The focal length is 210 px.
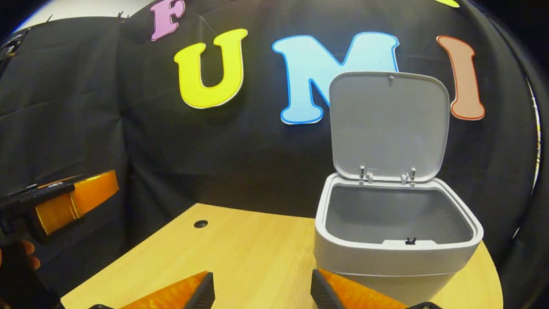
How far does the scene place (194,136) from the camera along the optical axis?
71.6cm

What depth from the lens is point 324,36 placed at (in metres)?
0.473

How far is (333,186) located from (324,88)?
0.308 metres

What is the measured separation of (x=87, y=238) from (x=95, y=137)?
0.550 m

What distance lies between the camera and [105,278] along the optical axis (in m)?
0.346

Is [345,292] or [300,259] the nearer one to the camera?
[345,292]

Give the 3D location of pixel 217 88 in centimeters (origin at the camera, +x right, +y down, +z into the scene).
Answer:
(-17.6, -24.6, 62.5)

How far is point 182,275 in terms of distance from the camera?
41.4cm

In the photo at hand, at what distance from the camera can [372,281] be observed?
0.167 meters

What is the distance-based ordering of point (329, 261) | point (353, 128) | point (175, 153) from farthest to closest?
point (175, 153)
point (353, 128)
point (329, 261)

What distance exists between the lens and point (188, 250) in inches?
20.81

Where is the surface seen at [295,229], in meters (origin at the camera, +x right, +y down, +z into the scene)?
(0.071, 0.267, 0.625)

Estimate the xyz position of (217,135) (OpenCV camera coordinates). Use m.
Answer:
(-0.189, -0.074, 0.683)

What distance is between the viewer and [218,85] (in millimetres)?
619

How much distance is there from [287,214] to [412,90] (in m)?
0.599

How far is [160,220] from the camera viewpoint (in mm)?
934

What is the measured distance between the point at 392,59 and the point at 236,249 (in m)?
0.731

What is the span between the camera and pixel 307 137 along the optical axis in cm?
57.9

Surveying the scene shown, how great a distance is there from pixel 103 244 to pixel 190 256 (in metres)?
0.641

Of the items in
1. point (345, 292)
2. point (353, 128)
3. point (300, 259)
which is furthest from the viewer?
point (300, 259)

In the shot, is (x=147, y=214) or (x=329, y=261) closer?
(x=329, y=261)

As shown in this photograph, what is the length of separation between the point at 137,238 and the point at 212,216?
2.067 feet

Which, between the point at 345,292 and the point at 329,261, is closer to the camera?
the point at 345,292
